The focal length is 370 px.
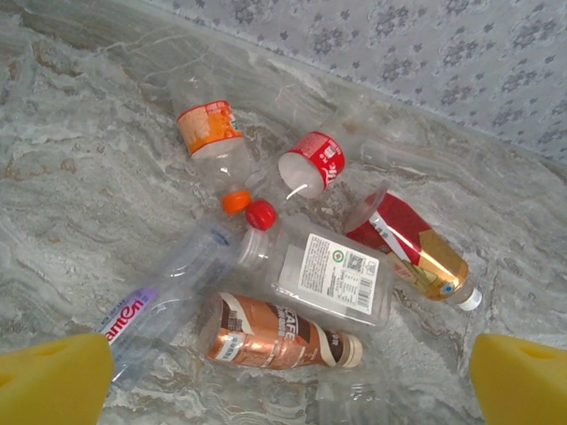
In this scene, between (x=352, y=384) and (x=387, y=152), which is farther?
(x=387, y=152)

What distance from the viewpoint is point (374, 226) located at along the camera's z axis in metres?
0.398

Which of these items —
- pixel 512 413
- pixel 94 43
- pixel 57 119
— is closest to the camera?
pixel 512 413

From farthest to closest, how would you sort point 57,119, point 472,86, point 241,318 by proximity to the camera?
point 472,86
point 57,119
point 241,318

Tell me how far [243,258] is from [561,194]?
63.5 cm

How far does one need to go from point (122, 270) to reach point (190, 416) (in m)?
0.144

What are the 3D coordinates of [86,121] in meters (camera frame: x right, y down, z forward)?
(-0.202, -0.093, 0.374)

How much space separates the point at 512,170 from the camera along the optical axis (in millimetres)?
630

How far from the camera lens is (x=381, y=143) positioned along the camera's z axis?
52.8 centimetres

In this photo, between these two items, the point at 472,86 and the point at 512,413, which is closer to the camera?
the point at 512,413

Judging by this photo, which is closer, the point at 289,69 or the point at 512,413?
the point at 512,413

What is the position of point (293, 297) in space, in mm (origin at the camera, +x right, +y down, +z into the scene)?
(10, 79, 342)

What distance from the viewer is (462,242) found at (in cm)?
52.4

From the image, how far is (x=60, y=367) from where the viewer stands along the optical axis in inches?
2.92

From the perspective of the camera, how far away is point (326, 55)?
52.9 centimetres

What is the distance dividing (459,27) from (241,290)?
42.9cm

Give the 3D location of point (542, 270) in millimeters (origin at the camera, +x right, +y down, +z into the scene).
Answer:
(409, 92, 570)

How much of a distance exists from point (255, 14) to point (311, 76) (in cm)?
10.9

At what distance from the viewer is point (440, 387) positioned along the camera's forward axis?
428mm

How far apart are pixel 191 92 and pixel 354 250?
0.770 ft

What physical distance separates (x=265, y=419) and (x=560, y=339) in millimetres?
470

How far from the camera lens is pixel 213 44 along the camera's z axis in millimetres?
472

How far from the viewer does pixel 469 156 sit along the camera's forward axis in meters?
0.597
